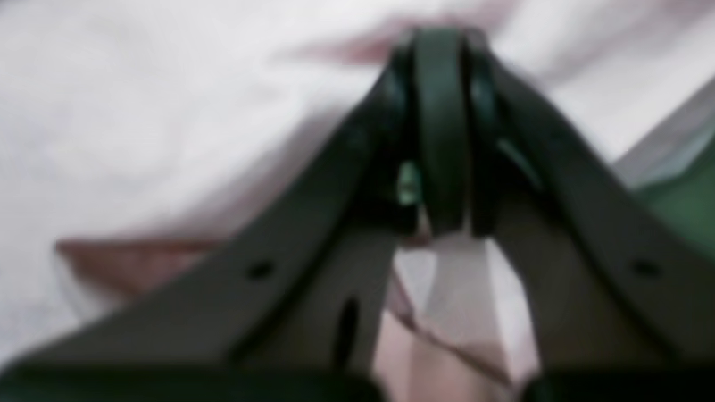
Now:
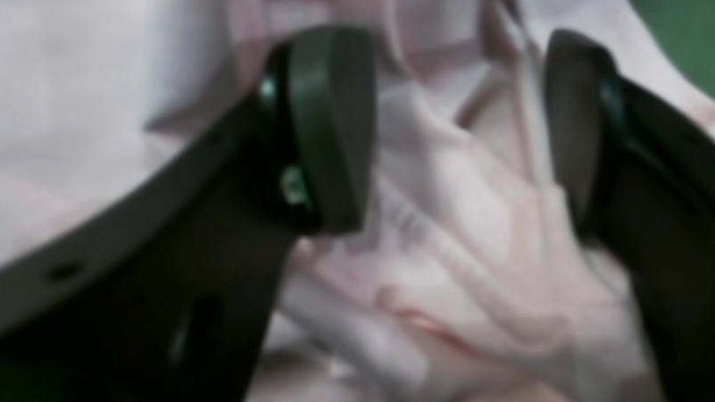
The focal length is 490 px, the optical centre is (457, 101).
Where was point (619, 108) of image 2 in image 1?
on the gripper
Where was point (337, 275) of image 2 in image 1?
out of view
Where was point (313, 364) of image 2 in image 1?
out of view
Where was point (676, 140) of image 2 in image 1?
on the gripper
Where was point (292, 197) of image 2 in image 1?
on the gripper
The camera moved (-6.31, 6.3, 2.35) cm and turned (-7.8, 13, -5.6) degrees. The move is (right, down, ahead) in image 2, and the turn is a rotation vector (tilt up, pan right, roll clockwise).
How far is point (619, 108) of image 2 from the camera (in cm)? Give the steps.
Match in image 1: it moves with the camera, so can't triangulate
Depth ≈ 8.4 cm
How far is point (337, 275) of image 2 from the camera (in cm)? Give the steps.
Match in image 1: out of view, so can't triangulate
Depth ≈ 11.0 cm
